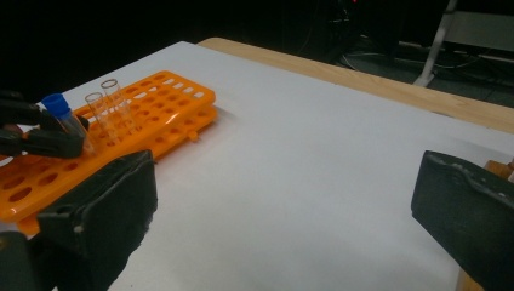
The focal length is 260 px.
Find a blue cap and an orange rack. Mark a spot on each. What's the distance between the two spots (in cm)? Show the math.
Blue cap: at (53, 102), depth ≈ 21.7 cm
Orange rack: at (172, 108), depth ≈ 32.0 cm
Gap in the image plane ≈ 6.7 cm
Depth gap = 32.0 - 21.7 = 10.3 cm
Straight-line distance = √(gap in the image plane² + depth gap²) = √(6.7² + 10.3²) = 12.3 cm
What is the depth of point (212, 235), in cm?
24.1
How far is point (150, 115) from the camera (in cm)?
31.0
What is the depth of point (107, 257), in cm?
6.2
